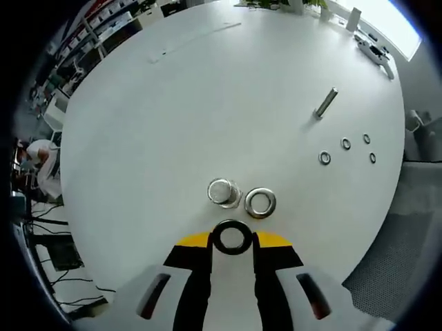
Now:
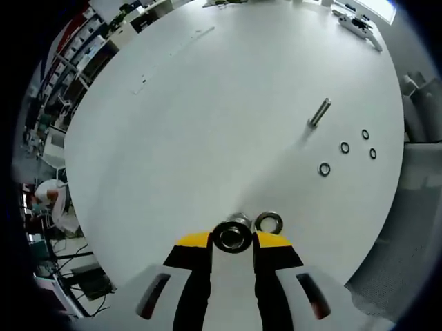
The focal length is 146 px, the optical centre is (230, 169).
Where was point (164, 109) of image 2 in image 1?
[177, 79]
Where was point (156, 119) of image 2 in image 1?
[167, 86]
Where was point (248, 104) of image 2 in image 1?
[258, 87]
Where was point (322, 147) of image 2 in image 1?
[324, 138]
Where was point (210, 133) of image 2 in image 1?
[217, 104]
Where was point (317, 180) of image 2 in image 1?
[316, 167]
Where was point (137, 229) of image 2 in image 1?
[117, 189]
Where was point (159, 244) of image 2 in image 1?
[135, 208]
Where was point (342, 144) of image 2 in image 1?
[344, 140]
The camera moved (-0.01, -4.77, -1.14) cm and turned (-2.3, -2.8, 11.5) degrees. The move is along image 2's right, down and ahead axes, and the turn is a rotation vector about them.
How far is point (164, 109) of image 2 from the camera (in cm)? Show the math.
In image 1: (177, 79)
Lens distortion: too large to triangulate
Estimated depth ≈ 23.8 cm
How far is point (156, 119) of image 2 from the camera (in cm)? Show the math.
In image 1: (167, 86)
Lens distortion: too large to triangulate
Estimated depth ≈ 23.8 cm
